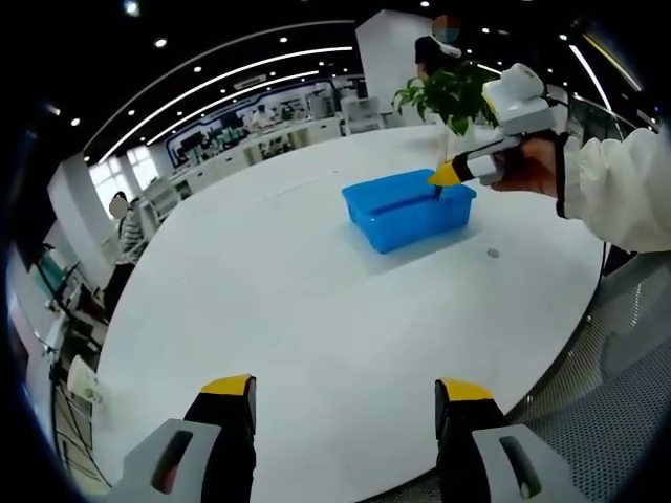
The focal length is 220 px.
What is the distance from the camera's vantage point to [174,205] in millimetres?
2035

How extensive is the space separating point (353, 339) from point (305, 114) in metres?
5.639

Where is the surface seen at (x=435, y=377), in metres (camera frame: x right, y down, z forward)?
(0.071, 0.086, 0.157)

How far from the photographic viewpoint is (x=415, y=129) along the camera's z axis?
0.936 metres

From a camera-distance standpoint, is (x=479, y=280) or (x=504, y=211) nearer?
(x=479, y=280)

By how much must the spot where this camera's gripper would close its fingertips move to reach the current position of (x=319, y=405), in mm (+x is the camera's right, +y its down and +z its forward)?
(-27, 50, 42)

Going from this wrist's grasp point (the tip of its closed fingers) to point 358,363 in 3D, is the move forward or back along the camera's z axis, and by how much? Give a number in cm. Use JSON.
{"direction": "forward", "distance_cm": 6.5}

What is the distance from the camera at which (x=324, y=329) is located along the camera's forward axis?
0.692 feet

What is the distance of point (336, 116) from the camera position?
93.78 inches

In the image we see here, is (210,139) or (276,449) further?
(210,139)

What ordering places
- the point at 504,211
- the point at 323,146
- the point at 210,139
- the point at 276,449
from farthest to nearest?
1. the point at 210,139
2. the point at 323,146
3. the point at 504,211
4. the point at 276,449

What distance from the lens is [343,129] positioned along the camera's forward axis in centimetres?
236.0

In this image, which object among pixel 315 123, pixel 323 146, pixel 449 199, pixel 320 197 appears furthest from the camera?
pixel 315 123

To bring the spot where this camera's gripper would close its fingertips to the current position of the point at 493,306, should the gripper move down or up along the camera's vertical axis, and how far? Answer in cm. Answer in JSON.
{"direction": "up", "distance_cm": 2.3}

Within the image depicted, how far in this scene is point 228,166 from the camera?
207.8cm

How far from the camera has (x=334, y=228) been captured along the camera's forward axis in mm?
336

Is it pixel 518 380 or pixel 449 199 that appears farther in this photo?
pixel 449 199

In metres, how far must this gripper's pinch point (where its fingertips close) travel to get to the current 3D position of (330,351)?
0.081

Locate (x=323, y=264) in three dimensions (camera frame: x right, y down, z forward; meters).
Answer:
(-0.032, -0.010, 0.281)

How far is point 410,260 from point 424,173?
181 mm

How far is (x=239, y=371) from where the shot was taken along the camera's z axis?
0.187 metres

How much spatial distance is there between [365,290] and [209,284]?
24.3 cm

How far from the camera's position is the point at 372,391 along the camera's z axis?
160 mm

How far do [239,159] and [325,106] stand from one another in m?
1.519

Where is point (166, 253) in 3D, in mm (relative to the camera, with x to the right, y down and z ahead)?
(-476, -50, 432)

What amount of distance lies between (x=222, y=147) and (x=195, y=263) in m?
5.404

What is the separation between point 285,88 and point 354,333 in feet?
19.975
